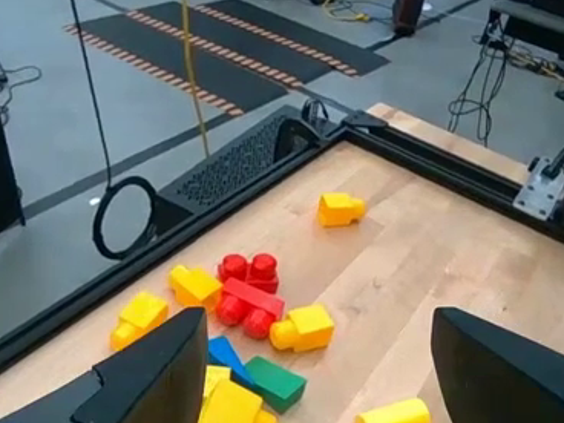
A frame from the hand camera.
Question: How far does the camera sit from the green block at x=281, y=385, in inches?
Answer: I'd estimate 17.3in.

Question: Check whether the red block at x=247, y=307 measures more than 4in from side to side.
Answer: No

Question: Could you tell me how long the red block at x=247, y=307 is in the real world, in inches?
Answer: It's about 2.3in long.

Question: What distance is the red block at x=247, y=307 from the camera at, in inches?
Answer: Approximately 19.4in.

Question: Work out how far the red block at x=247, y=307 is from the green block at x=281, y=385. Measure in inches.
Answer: Best guess: 3.5in.

